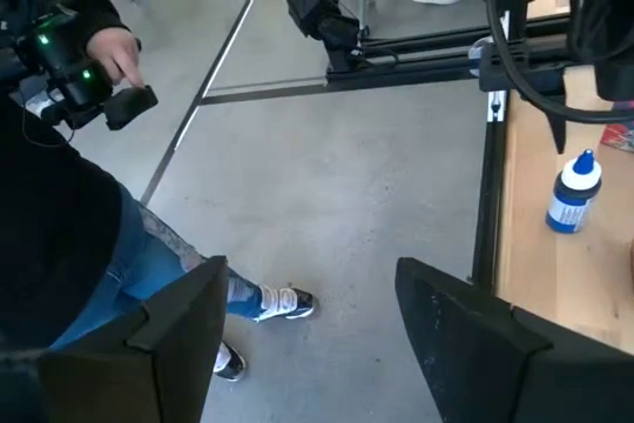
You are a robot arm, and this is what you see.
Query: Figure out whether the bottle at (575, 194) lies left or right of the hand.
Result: right
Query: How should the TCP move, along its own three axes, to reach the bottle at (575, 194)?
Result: 26.4 centimeters right, 5.5 centimeters down and 23.9 centimeters forward
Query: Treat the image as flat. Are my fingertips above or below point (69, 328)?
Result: above
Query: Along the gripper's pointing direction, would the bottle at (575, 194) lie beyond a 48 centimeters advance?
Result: no
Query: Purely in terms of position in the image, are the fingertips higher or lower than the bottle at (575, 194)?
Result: lower
